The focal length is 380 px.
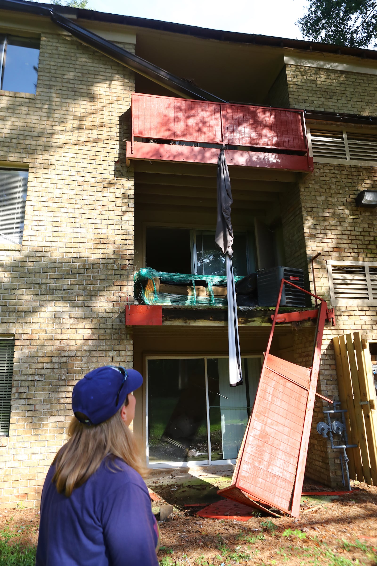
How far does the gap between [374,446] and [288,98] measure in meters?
7.50

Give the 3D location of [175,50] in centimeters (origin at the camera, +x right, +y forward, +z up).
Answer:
(-30, 895, 550)

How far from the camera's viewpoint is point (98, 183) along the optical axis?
737cm

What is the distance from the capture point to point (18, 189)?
727cm

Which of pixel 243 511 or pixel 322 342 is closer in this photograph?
pixel 243 511

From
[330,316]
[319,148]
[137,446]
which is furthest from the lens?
[319,148]

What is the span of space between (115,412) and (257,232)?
27.5 feet

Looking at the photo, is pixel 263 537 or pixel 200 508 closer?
pixel 263 537

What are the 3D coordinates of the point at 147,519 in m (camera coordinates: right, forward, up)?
(-0.14, 1.29, -0.81)

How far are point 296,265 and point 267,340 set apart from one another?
2131mm

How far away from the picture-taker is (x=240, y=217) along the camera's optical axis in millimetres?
9727

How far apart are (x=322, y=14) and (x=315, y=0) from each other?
0.77m

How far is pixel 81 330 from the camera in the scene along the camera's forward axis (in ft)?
21.9

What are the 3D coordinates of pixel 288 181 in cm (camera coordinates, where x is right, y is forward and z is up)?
(221, 835, 224)

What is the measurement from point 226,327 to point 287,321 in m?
1.20

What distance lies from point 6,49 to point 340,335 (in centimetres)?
896

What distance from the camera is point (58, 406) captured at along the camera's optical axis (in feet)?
20.6

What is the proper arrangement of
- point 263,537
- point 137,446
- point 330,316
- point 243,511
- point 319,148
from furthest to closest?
point 319,148 → point 330,316 → point 243,511 → point 263,537 → point 137,446

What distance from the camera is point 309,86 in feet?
29.5

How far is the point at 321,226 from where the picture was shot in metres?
8.12

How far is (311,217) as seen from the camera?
8.11 m

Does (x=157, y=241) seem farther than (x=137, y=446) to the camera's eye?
Yes

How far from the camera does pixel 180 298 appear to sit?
7.45m
